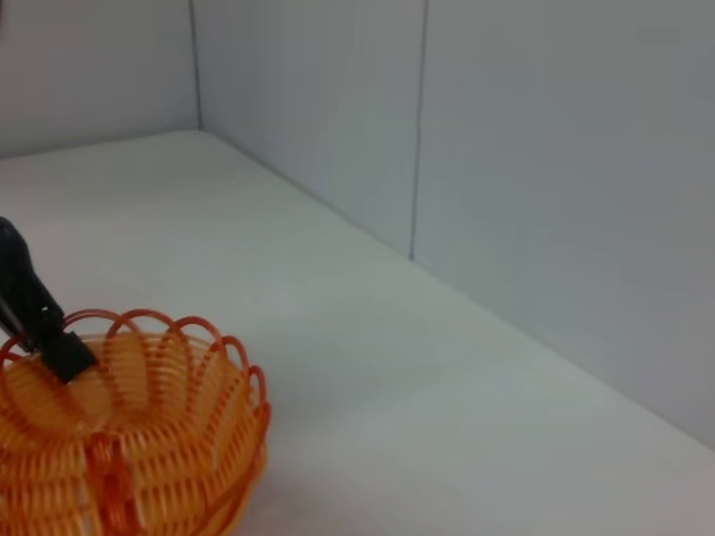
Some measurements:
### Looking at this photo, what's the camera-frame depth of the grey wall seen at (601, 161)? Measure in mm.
roughly 463mm

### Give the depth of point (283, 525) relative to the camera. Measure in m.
roughly 0.398m

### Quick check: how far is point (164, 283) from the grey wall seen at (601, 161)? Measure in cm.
roughly 32.4cm

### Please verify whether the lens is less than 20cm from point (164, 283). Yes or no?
no

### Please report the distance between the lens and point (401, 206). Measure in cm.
roughly 64.2cm

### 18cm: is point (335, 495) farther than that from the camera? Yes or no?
yes

